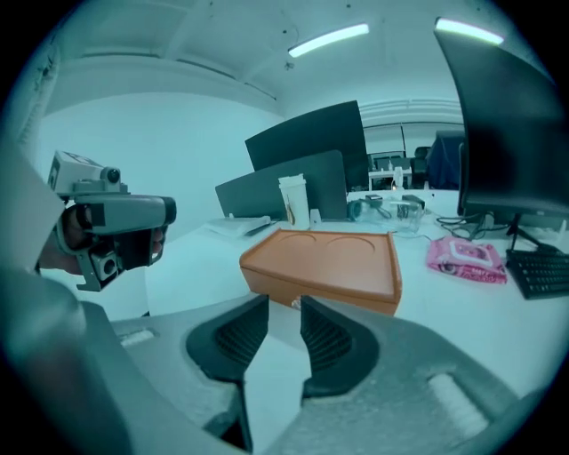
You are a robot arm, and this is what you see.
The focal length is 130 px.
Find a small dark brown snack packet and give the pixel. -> I can't see the small dark brown snack packet here.
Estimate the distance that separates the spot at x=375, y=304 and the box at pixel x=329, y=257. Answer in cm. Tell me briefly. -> My estimate is 9.8 cm.
